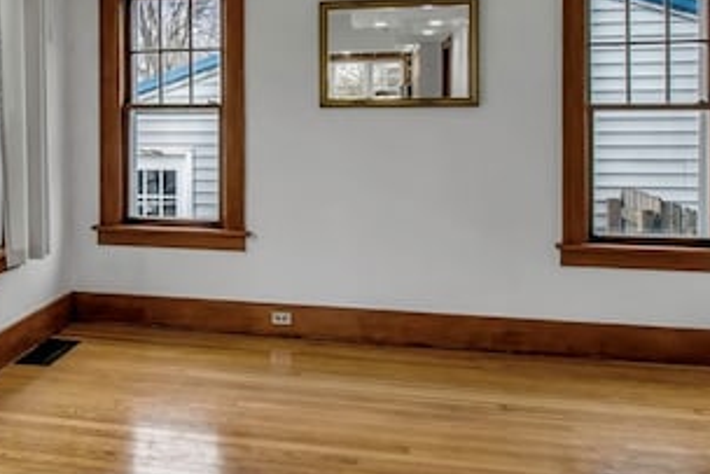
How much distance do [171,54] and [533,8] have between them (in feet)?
6.97

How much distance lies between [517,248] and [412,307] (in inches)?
26.5

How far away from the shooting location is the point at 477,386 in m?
3.78

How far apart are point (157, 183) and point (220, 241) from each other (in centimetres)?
57

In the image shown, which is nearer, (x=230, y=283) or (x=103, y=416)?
(x=103, y=416)

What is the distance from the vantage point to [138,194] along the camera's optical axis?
4394 millimetres

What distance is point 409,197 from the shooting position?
167 inches

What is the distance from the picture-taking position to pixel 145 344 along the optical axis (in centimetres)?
408

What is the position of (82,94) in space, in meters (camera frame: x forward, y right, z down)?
(4.19, -1.71, -0.89)

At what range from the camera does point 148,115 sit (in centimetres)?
430

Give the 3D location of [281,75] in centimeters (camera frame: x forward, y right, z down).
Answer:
(415, -45, -96)

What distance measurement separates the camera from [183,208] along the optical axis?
440 centimetres

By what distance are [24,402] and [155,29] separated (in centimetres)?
233

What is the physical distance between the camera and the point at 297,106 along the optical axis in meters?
4.18

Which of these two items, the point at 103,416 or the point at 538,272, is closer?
the point at 103,416

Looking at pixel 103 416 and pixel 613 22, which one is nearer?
pixel 103 416

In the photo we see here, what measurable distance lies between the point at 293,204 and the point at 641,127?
197 cm

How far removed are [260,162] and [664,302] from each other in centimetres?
232

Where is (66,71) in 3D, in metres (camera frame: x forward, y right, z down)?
(4.15, -1.81, -1.03)

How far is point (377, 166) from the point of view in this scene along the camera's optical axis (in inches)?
166

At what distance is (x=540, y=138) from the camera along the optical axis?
4151 millimetres
